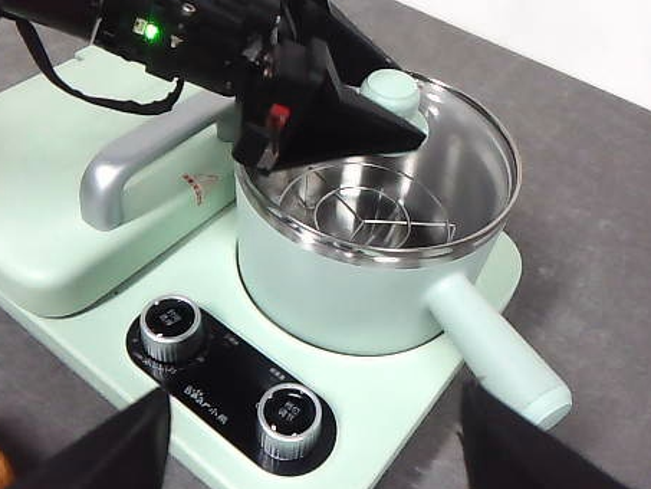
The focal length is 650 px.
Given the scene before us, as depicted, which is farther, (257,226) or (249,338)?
(249,338)

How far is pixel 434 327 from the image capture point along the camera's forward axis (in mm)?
370

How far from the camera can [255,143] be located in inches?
12.19

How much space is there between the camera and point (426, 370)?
0.374 meters

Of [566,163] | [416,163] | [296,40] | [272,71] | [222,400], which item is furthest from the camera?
[566,163]

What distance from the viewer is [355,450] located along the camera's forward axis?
0.337 metres

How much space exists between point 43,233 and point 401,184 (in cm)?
21.8

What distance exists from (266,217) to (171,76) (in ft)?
0.268

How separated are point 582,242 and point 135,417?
0.498 meters

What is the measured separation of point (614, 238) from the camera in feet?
1.787

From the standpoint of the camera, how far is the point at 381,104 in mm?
323

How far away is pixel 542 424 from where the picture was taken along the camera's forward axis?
29.4 centimetres

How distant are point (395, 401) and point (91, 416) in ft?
0.606

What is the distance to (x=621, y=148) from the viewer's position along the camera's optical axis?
0.629 m

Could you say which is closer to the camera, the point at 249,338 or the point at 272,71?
the point at 272,71

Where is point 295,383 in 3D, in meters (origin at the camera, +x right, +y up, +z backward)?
(-0.017, -0.077, -0.358)

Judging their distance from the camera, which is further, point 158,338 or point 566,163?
point 566,163

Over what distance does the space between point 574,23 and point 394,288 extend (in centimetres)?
48.8

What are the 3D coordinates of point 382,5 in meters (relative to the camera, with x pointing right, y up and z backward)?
(0.068, 0.285, -0.777)

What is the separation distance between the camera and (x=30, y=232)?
36.9 centimetres

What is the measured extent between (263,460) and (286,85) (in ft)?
0.606

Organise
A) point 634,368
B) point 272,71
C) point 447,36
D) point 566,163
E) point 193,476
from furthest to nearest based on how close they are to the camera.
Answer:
point 447,36, point 566,163, point 634,368, point 193,476, point 272,71

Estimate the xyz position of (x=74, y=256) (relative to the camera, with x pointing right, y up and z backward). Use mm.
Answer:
(-141, -7, -361)
